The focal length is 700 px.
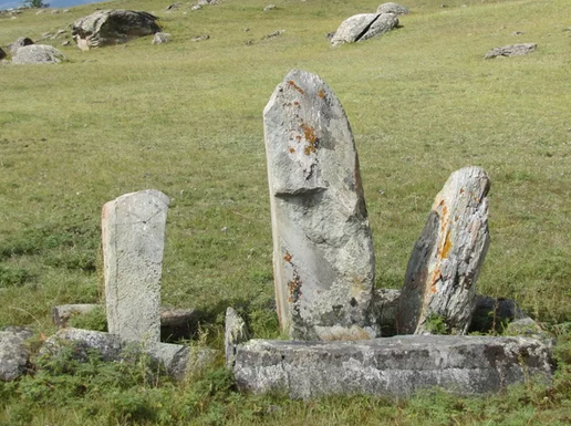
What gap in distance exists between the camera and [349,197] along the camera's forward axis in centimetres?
749

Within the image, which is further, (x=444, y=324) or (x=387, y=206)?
(x=387, y=206)

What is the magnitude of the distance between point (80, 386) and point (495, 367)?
12.9ft

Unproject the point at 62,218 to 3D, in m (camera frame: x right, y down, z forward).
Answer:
(-4.07, 0.09, 12.91)

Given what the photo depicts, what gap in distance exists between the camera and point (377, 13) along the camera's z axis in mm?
41601

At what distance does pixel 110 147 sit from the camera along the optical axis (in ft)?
63.8

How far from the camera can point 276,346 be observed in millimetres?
6771

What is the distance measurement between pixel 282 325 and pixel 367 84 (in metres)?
21.9

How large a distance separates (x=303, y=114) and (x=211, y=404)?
3097 mm

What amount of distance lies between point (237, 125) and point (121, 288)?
49.7 ft

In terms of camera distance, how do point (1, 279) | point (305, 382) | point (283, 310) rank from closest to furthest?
point (305, 382) < point (283, 310) < point (1, 279)

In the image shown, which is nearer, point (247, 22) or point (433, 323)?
point (433, 323)

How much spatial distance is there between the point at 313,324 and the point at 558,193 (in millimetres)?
8470

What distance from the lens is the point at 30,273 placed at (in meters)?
10.3

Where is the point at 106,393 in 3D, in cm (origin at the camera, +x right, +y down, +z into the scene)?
(-163, 164, 653)

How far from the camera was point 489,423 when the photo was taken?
580cm

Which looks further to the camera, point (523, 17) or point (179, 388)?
point (523, 17)

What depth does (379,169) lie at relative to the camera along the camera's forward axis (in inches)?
640

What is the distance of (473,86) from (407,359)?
21864 millimetres

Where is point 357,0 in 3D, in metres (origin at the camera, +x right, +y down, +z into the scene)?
(6.50, -19.07, 61.26)

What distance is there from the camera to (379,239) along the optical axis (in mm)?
11638

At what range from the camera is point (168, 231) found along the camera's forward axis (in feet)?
39.9

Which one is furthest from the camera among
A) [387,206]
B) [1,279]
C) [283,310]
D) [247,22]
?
[247,22]
